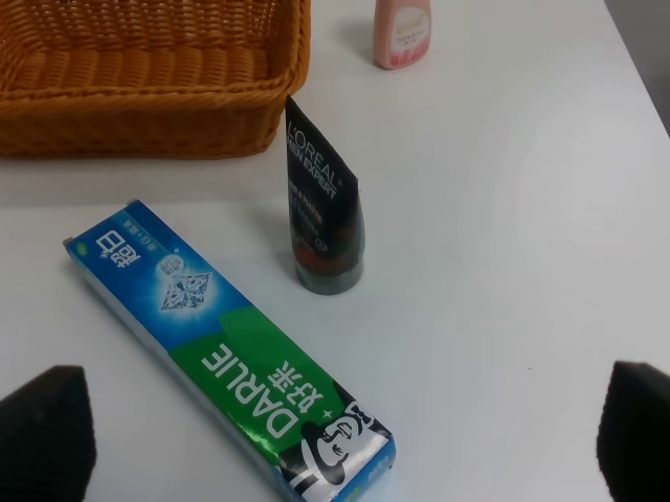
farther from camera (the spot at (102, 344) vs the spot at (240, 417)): the spot at (102, 344)
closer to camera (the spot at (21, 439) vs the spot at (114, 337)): the spot at (21, 439)
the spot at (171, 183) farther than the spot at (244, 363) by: 134 millimeters
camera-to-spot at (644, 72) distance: 795 millimeters
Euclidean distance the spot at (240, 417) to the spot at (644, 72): 707 millimeters
